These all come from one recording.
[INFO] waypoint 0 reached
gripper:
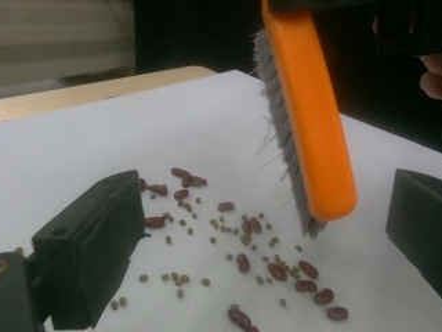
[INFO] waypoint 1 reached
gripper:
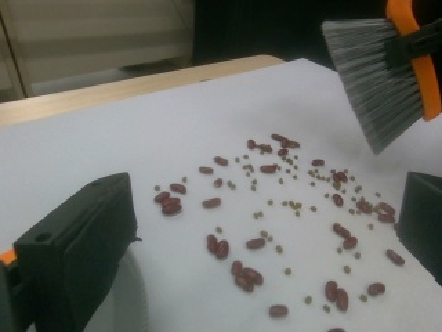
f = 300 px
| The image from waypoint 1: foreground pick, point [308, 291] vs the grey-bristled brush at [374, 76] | point [308, 291] |
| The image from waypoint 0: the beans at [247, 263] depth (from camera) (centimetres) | 21.5 |
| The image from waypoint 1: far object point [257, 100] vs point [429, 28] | point [257, 100] |
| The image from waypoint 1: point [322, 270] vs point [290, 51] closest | point [322, 270] |
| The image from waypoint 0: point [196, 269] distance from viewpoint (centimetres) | 21.1 |
